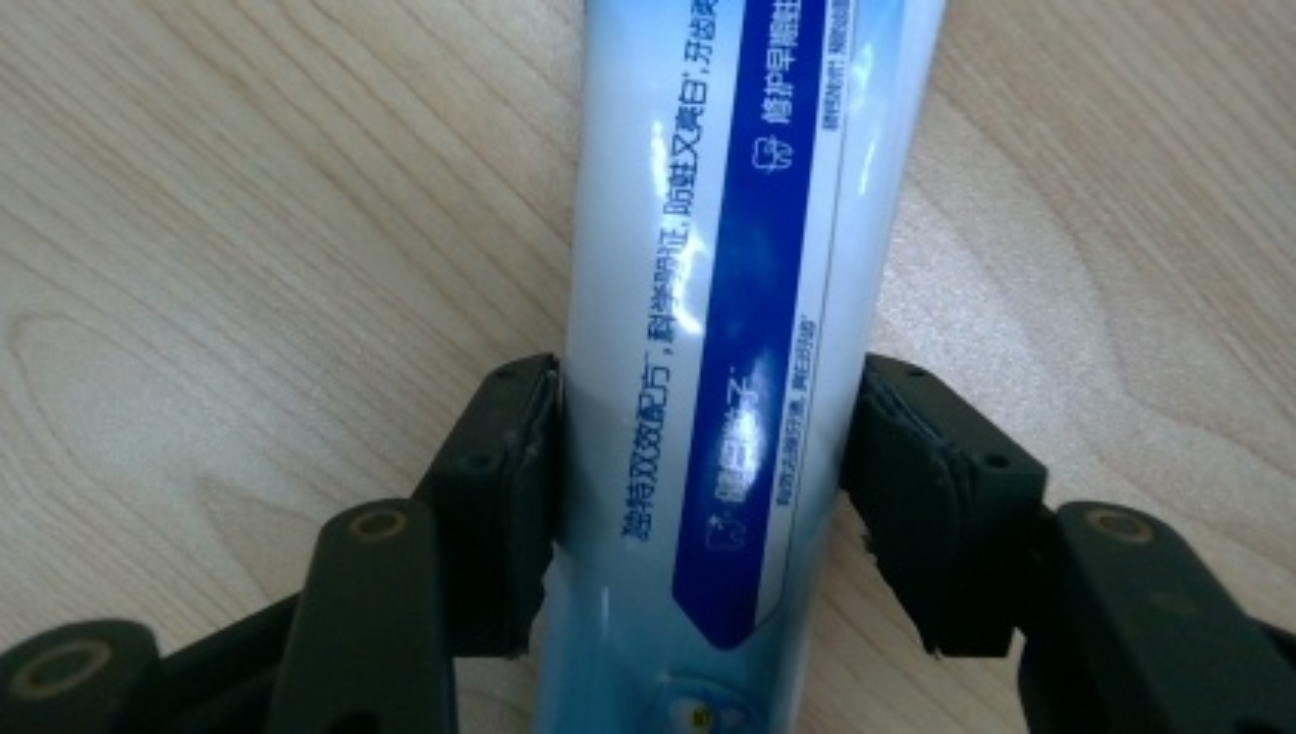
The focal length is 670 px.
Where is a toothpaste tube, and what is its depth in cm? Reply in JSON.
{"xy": [753, 96], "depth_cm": 7.4}
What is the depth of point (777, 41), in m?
0.073
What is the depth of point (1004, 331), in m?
0.110
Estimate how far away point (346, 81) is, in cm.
11.2
